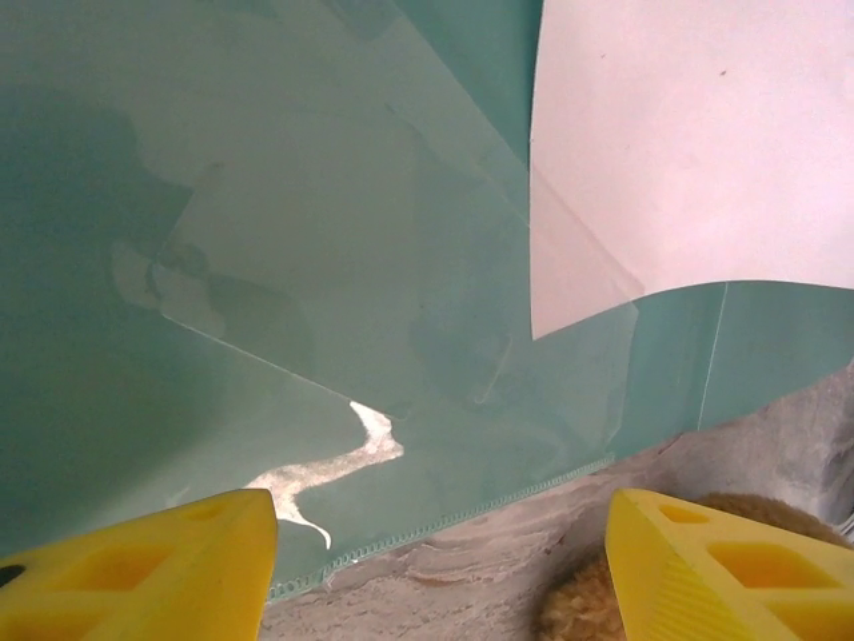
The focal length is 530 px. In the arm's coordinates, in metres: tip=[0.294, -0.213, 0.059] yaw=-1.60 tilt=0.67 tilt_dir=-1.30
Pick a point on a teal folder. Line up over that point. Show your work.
Teal folder: pixel (268, 200)
Going straight down, the gripper lands at: (330, 426)
Gap right in the image ~ -0.012 m
Gap up in the image ~ 0.054 m
Image right, in the arm's axes = (cos(yaw), sin(yaw)) = (cos(-1.60), sin(-1.60)) = (-0.029, -1.000)
Image up, in the arm's axes = (-sin(yaw), cos(yaw)) = (1.000, -0.029)
Move = gap right * image right + gap up * image up = -0.012 * (-0.029, -1.000) + 0.054 * (1.000, -0.029) = (0.054, 0.010) m
Goal = tip + move = (0.294, -0.213) + (0.054, 0.010) = (0.348, -0.203) m
Distance to move = sqrt(0.054**2 + 0.010**2) = 0.055 m
Lined up before the move (within 0.02 m)? 0.055 >= 0.02, so no
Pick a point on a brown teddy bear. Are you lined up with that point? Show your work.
Brown teddy bear: pixel (601, 616)
Going straight down, the gripper lands at: (330, 426)
Gap right in the image ~ 0.088 m
Gap up in the image ~ -0.092 m
Image right, in the arm's axes = (cos(yaw), sin(yaw)) = (cos(-1.60), sin(-1.60)) = (-0.029, -1.000)
Image up, in the arm's axes = (-sin(yaw), cos(yaw)) = (1.000, -0.029)
Move = gap right * image right + gap up * image up = 0.088 * (-0.029, -1.000) + (-0.092) * (1.000, -0.029) = (-0.095, -0.085) m
Goal = tip + move = (0.294, -0.213) + (-0.095, -0.085) = (0.199, -0.298) m
Distance to move = sqrt((-0.095)**2 + (-0.085)**2) = 0.127 m
Lined up (within 0.02 m)? 0.127 >= 0.02, so no
